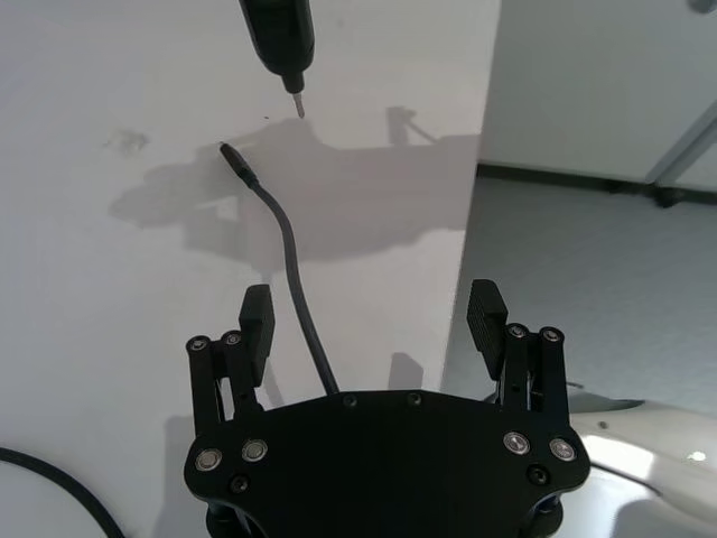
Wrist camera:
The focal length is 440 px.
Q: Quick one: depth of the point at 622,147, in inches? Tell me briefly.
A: The estimated depth of the point at 622,147 from the camera is 39.3 inches.
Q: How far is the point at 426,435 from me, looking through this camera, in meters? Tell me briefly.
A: The point at 426,435 appears at a camera distance of 0.106 meters.
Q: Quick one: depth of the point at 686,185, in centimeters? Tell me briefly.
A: In this image, the depth of the point at 686,185 is roughly 108.5 centimeters.
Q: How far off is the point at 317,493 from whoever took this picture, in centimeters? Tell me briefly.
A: The point at 317,493 appears at a camera distance of 9.4 centimeters.
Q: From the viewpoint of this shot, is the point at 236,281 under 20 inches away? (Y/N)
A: Y
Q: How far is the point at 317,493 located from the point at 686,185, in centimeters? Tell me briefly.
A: Between the point at 317,493 and the point at 686,185, the distance is 131.6 centimeters.
